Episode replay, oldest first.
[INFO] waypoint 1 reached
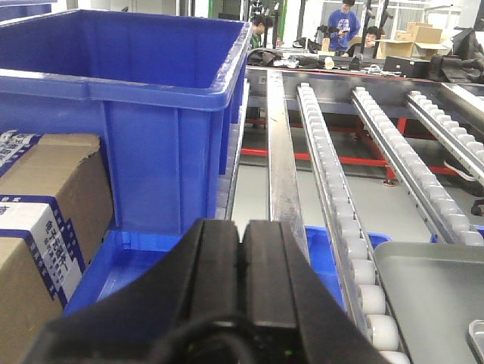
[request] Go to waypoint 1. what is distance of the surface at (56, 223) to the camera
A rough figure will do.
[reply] Approx. 28 centimeters.
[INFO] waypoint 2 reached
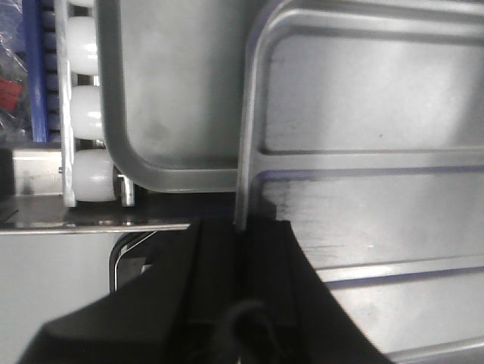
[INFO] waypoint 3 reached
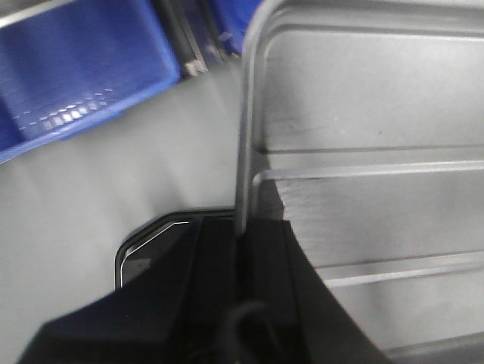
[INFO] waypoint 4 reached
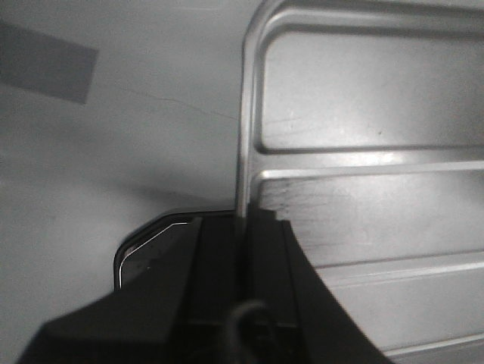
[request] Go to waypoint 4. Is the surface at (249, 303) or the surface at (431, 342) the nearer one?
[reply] The surface at (249, 303).
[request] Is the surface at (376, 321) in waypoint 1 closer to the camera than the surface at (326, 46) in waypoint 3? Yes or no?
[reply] No.
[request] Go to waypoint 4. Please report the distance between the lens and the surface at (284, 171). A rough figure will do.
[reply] Approx. 14 centimeters.
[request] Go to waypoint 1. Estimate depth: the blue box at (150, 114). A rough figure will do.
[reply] Approx. 33 centimeters.
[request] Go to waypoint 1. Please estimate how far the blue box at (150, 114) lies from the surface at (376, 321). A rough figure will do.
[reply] Approx. 27 centimeters.
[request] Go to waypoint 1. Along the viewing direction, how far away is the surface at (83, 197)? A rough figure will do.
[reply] Approx. 32 centimeters.
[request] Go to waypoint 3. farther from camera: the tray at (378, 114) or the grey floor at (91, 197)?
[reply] The grey floor.
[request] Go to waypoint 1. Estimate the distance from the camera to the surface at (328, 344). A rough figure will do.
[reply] Approx. 6 centimeters.
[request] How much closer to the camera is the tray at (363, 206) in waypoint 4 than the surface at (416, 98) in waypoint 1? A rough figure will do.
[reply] 77 centimeters.
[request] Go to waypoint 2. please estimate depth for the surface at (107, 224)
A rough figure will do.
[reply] Approx. 24 centimeters.
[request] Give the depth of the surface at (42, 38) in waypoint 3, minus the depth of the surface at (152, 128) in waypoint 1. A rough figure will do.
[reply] 53 centimeters.
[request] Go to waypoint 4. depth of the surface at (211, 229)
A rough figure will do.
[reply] Approx. 11 centimeters.
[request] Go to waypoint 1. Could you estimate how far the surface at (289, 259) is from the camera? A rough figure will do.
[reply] Approx. 10 centimeters.
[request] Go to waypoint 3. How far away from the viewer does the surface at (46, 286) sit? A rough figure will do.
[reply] Approx. 95 centimeters.
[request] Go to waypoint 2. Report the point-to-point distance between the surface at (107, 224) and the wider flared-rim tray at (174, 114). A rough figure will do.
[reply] Approx. 8 centimeters.
